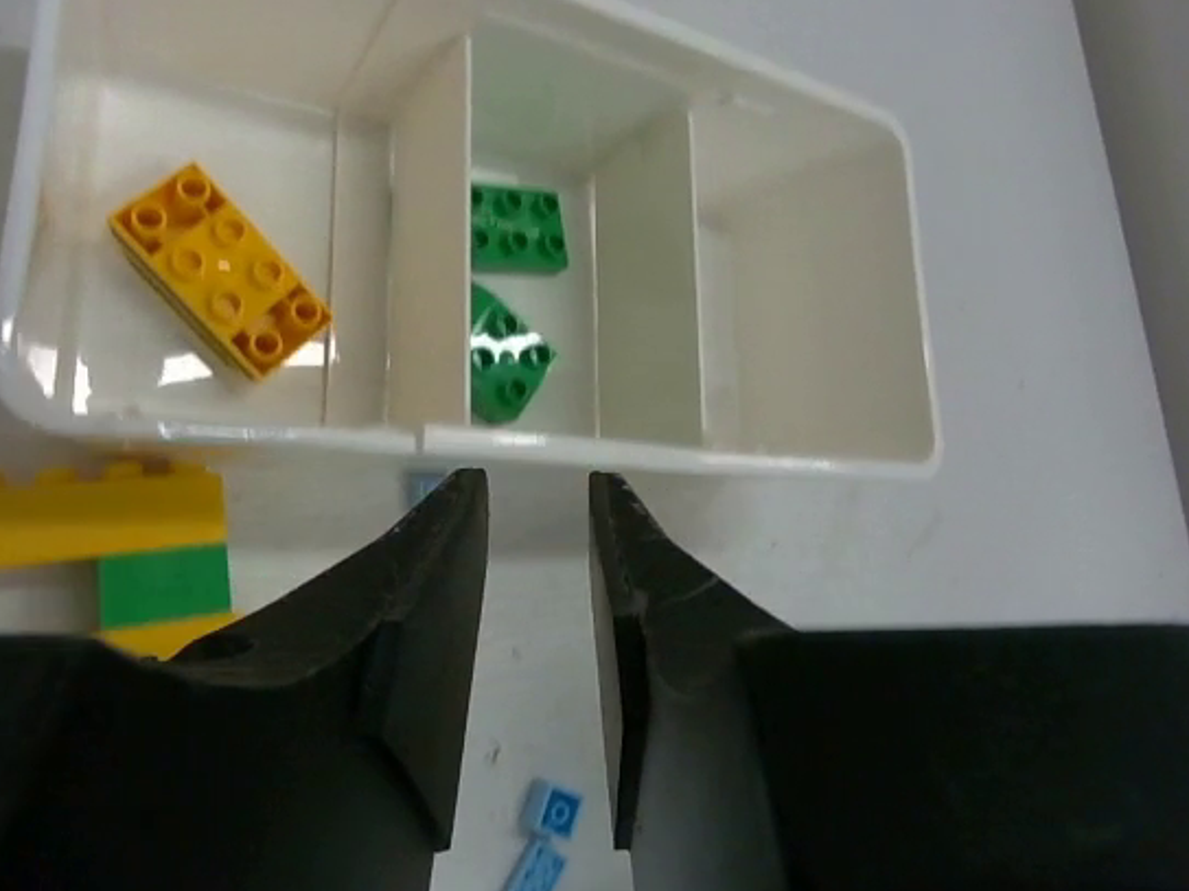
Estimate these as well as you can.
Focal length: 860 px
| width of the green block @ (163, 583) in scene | 1.8 centimetres |
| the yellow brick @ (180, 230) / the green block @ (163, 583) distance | 10.3 centimetres |
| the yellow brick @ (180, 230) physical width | 3.3 centimetres |
